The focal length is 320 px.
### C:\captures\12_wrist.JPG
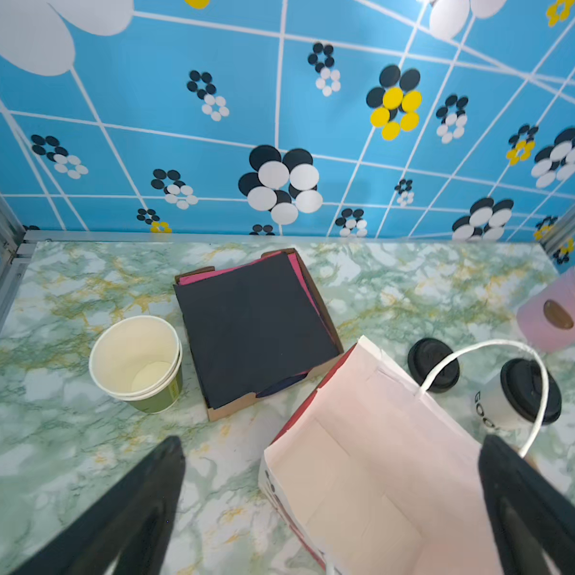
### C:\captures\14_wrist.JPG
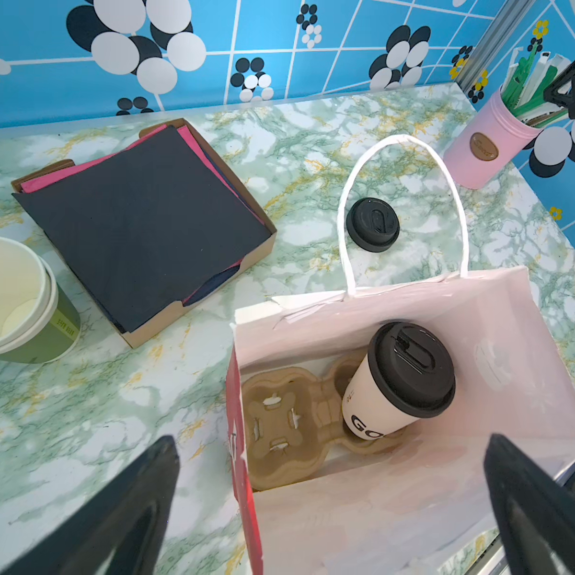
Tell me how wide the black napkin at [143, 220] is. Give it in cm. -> The width across the black napkin at [143, 220] works out to 18.1 cm.
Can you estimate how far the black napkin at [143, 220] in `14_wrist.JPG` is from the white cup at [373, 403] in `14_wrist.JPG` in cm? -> Between the white cup at [373, 403] in `14_wrist.JPG` and the black napkin at [143, 220] in `14_wrist.JPG`, the distance is 30.7 cm.
